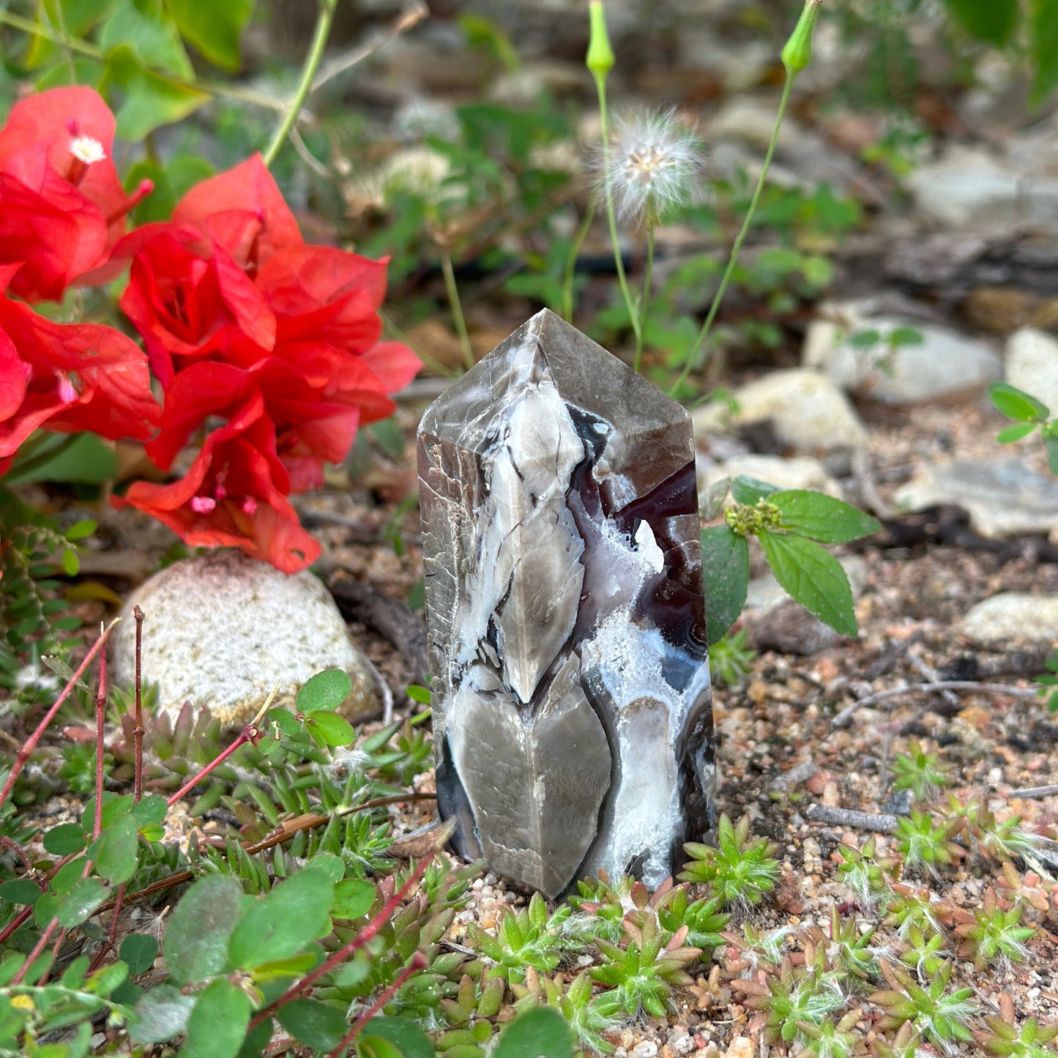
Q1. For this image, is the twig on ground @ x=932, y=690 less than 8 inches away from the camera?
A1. No.

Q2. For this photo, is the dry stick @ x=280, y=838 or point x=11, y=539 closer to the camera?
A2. dry stick @ x=280, y=838

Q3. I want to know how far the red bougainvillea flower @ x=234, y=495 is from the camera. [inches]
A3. 12.3

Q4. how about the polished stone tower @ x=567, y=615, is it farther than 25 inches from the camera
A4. No.

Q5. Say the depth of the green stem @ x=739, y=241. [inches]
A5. 11.6

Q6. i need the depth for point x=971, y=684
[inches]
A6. 12.8

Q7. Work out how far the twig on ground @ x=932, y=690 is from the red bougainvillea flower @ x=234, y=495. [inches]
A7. 5.4

